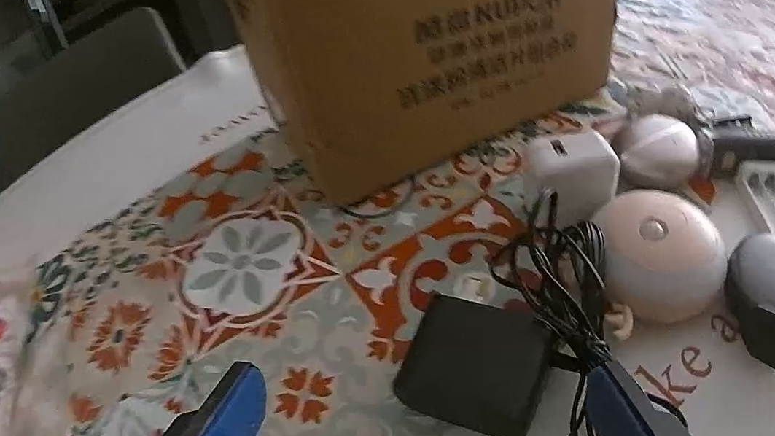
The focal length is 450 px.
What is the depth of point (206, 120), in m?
0.397
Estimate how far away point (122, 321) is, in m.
0.231
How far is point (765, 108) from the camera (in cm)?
29.1
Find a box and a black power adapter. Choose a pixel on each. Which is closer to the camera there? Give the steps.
Box: at (400, 34), depth ≈ 20.7 cm
Black power adapter: at (473, 370), depth ≈ 15.6 cm
Depths: 15.6 < 20.7
Closer: black power adapter
